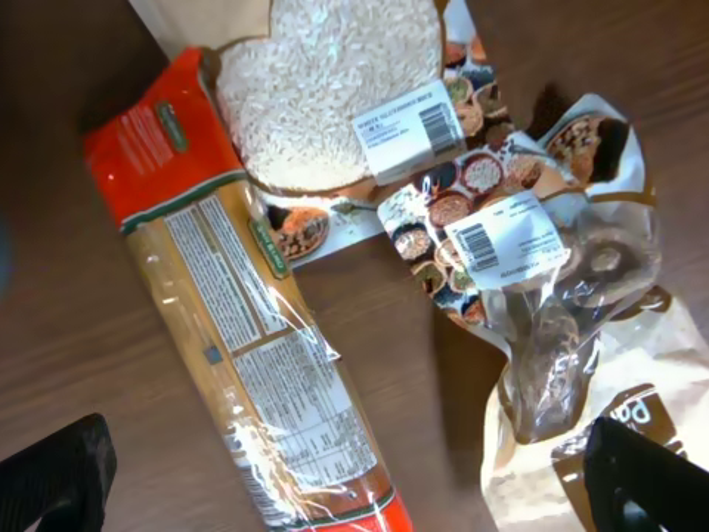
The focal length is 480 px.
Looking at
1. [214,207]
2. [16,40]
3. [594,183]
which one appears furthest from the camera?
[16,40]

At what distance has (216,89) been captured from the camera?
23.9cm

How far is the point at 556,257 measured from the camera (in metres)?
0.228

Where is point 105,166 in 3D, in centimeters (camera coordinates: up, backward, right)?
(4.8, -23.0, -12.1)

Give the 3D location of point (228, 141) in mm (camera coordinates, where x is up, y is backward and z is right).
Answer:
(61, -232, -61)

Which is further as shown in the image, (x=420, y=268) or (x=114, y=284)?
(x=114, y=284)

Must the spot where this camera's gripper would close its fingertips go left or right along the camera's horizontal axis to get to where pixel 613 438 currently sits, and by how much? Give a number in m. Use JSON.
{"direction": "right", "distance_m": 0.048}

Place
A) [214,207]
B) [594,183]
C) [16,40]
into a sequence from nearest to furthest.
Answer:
[214,207], [594,183], [16,40]

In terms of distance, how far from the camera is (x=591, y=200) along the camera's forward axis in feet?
0.818

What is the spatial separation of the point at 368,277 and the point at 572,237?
0.362 feet

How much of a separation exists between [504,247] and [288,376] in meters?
0.124

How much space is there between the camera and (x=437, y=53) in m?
0.239

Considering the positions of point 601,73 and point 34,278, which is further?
point 34,278

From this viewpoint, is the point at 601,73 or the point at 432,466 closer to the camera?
the point at 601,73

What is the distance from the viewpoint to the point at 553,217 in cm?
23.1

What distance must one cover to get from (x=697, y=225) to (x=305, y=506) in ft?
0.880

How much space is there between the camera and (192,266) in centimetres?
23.6

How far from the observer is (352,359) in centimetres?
28.6

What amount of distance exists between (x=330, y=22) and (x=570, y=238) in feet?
0.529

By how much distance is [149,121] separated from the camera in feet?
0.711

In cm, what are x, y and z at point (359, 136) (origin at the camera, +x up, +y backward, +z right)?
(6.5, -24.2, 0.3)

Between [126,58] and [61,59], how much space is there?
0.126 feet

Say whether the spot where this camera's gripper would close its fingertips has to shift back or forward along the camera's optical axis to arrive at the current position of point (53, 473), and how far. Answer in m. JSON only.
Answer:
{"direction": "back", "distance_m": 0.019}

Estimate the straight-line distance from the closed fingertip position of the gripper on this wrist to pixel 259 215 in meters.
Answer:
0.157

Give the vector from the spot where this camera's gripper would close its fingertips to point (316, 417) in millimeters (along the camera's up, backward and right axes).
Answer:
(-41, -145, -18)

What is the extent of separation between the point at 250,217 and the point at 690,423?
262mm

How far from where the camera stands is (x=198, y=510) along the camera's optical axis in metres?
0.298
